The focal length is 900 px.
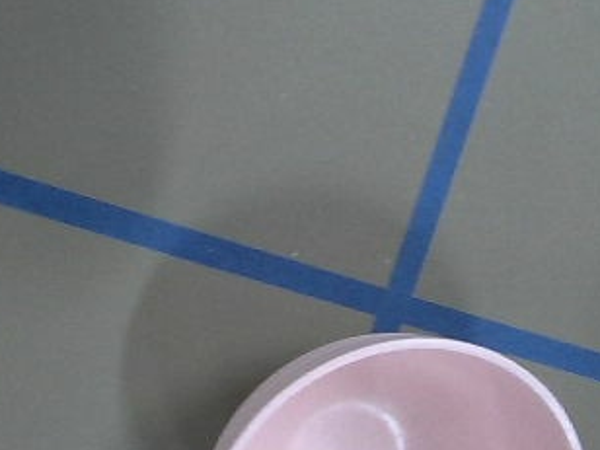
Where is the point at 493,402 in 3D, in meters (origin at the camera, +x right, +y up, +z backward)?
(0.059, -0.054, -0.279)

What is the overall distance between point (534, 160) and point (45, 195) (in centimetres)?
16.5

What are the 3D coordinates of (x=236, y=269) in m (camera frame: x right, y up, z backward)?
(-0.021, -0.015, -0.296)

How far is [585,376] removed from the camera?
337mm

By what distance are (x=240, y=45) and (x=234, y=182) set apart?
4.3 cm

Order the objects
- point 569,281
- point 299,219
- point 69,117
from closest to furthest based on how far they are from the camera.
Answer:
point 69,117
point 299,219
point 569,281

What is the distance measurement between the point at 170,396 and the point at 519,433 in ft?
0.366

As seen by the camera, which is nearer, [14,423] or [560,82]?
[14,423]

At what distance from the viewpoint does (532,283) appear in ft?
1.067

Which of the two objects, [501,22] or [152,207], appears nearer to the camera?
[152,207]

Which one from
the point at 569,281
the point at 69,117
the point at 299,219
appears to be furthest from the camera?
the point at 569,281

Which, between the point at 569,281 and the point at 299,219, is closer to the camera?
the point at 299,219

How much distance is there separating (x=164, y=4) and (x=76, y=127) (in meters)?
0.046

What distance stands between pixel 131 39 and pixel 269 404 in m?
0.118

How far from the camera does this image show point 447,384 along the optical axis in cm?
28.3

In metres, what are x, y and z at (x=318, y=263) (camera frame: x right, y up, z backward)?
(0.006, -0.013, -0.303)

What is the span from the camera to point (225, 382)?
0.300m

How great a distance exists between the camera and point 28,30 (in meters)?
0.268

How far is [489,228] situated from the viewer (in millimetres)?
318

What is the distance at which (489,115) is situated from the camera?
12.25 inches

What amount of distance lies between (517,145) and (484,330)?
0.216 ft

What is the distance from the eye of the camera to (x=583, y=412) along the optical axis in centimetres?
33.9

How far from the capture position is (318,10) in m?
0.290
